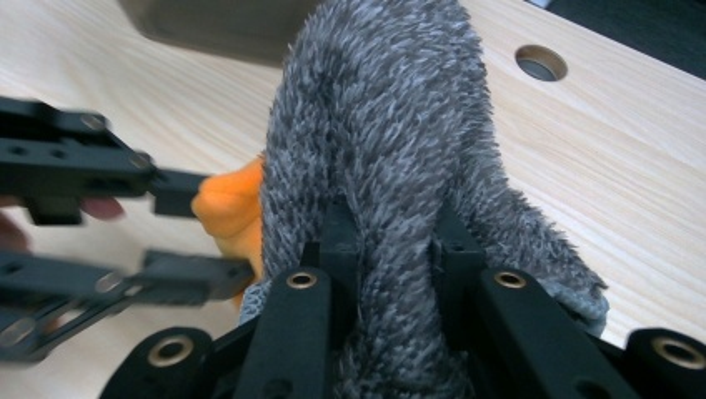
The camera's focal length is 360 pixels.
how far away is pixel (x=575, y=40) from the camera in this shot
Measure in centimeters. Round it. approx. 36 centimeters
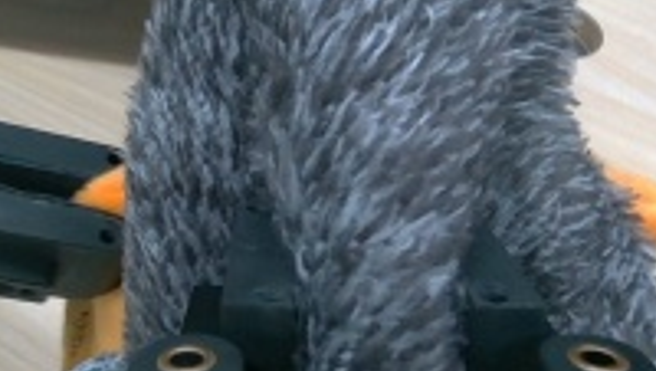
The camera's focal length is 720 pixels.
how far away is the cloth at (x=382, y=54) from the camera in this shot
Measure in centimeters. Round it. approx. 8 centimeters
